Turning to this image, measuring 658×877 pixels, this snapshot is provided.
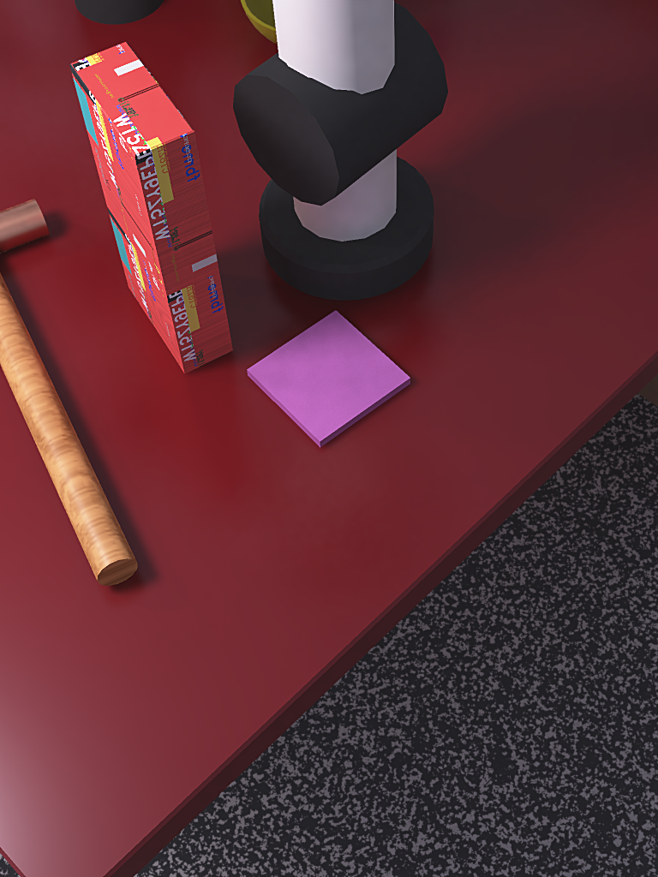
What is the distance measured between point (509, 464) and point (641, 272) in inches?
7.14

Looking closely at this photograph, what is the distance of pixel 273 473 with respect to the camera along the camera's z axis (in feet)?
2.63

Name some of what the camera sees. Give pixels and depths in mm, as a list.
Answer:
- tile (328, 378): 834 mm

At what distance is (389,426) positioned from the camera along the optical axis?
0.82 metres

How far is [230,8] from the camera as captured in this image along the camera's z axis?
1.06 meters

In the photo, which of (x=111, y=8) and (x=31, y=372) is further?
(x=111, y=8)

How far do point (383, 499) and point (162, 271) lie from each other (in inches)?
7.46

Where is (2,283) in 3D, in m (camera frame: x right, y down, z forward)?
(-0.219, -0.104, 0.876)

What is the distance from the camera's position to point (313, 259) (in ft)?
2.80

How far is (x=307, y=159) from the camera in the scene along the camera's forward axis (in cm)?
78.2

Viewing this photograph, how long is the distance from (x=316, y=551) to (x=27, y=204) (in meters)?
0.33

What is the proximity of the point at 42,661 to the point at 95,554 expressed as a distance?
67 millimetres

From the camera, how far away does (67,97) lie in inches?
39.59

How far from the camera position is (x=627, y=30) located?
1.02 metres

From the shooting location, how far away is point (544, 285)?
877 mm

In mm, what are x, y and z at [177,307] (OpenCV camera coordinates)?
(-92, -80, 797)

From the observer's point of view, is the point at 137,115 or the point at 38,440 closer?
the point at 137,115

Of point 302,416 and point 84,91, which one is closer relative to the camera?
point 84,91
